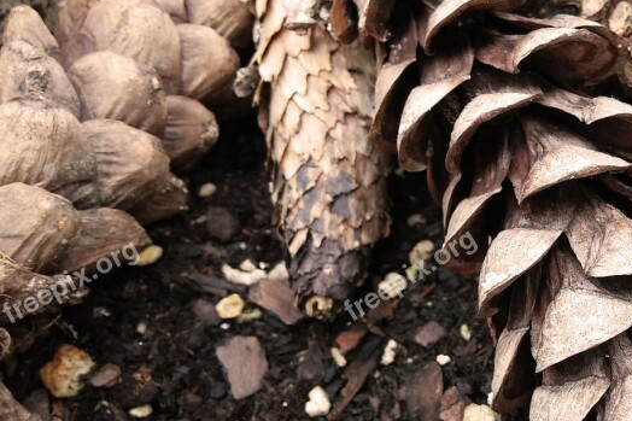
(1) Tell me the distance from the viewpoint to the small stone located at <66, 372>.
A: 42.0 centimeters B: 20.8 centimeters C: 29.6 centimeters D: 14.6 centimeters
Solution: C
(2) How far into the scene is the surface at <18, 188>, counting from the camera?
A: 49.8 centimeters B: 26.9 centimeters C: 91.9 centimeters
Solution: B
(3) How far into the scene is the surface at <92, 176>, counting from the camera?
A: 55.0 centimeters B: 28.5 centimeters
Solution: B
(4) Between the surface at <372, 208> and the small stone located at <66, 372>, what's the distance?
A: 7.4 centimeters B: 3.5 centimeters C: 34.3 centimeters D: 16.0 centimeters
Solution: A
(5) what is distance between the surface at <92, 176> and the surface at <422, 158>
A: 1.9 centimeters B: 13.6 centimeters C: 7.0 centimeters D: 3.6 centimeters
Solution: C
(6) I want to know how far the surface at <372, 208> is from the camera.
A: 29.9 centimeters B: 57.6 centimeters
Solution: A
